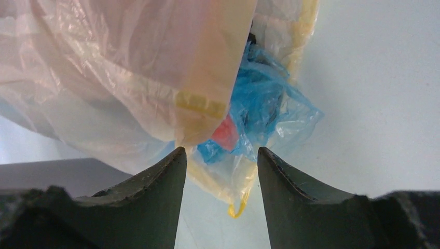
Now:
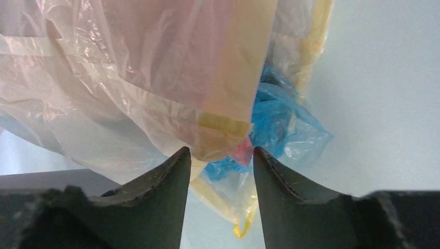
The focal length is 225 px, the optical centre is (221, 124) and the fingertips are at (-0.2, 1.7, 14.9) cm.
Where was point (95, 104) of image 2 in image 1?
[85, 83]
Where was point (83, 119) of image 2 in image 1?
[75, 99]
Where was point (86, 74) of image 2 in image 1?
[73, 53]
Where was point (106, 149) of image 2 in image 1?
[100, 131]
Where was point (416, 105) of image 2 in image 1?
[404, 83]
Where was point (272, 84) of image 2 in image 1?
[263, 65]
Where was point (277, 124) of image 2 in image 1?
[268, 103]
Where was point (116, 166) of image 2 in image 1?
[110, 150]
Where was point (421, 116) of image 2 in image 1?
[408, 94]
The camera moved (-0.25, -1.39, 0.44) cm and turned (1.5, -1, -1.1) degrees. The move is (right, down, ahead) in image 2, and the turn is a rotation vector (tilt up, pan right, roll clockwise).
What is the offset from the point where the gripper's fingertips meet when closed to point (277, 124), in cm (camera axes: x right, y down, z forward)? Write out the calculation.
Same point in image 1: (268, 103)
Lens distortion: small
Corrected for the turn = (268, 103) rotated by (-1.5, 1, 1.1) degrees = (272, 110)
Disparity in y = 110 - 124 = -14 px
Pixels from centre = 110 - 124 = -14 px
Depth = (focal length * move down - pixels from centre * move ahead) / disparity = (225 * (-1.39) - (-14) * 0.44) / (-14) = (-312.75 - (-6.16)) / (-14) = -306.59 / (-14) = 21.9 cm
Right of the camera = (x - centre x) * depth / focal length = (277 - 221) * 21.9 / 225 = 5.5 cm
Down from the camera = (y - centre y) * depth / focal length = (124 - 124) * 21.9 / 225 = 0.0 cm
Offset = (right, down, depth) - fingertips = (5.5, 0.0, 21.9) - (-0.2, 1.7, 14.9) = (5.7, -1.7, 7.0) cm
Between the fingers? no
